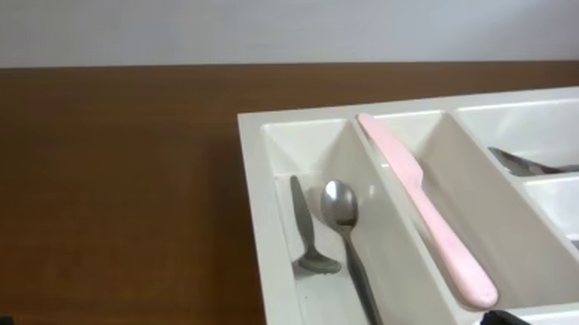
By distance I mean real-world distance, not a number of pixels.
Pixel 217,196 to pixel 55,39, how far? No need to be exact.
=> The estimated distance from pixel 55,39 to pixel 217,196 is 36 centimetres.
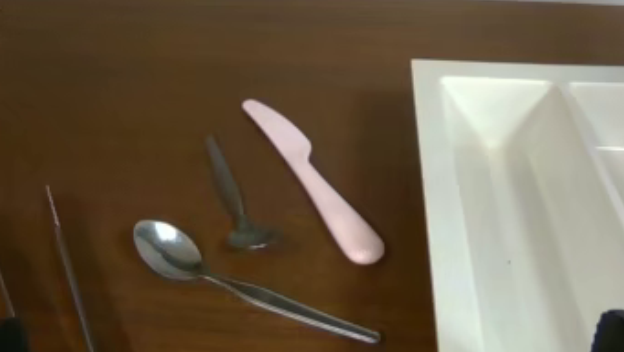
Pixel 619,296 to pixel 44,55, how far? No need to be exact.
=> The estimated distance from pixel 44,55 to pixel 619,296 is 47 centimetres.
